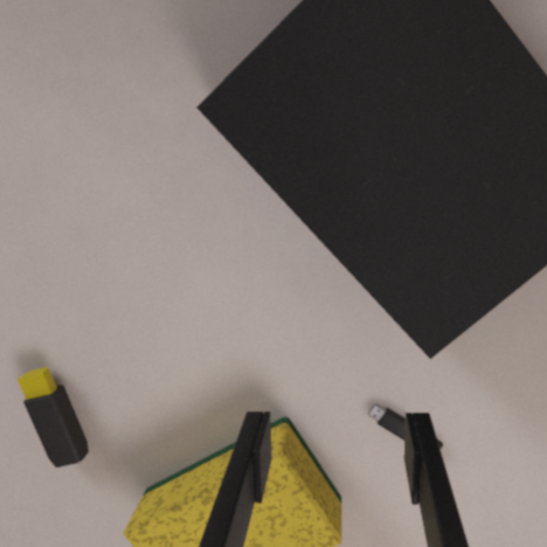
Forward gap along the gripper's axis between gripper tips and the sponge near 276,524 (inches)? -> approximately 3.2 inches
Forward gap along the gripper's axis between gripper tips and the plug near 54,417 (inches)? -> approximately 4.0 inches
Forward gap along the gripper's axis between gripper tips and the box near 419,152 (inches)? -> approximately 2.8 inches
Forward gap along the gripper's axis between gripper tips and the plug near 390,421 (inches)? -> approximately 4.4 inches
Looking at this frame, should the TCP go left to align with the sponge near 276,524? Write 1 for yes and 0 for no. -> 1
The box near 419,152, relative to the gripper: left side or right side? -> right
